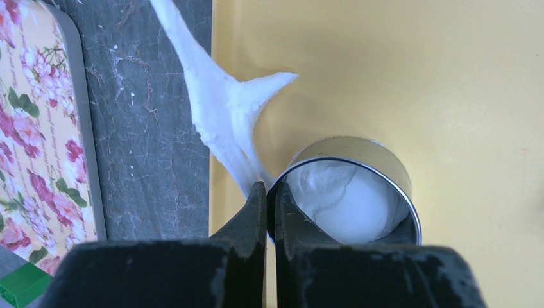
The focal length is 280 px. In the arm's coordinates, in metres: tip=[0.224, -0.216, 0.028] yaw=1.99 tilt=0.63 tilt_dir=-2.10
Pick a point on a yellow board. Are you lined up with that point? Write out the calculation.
Yellow board: pixel (420, 70)
Where the gripper would land if it went straight down: (283, 177)
Offset right in the picture ≈ 0.063 m
Offset up in the picture ≈ 0.062 m
Picture right, in the arm's axes = (cos(yaw), sin(yaw)) = (cos(1.99), sin(1.99)) = (-0.407, 0.913)
Picture up, in the arm's axes = (-sin(yaw), cos(yaw)) = (-0.913, -0.407)
Move = offset right · picture right + offset up · picture up = 0.063 · (-0.407, 0.913) + 0.062 · (-0.913, -0.407) = (-0.082, 0.032) m
Target = tip + move = (0.224, -0.216) + (-0.082, 0.032) = (0.142, -0.184) m
Length of the move = √((-0.082)² + 0.032²) = 0.088 m
Lined up (within 0.02 m)? 0.088 ≥ 0.02, so no
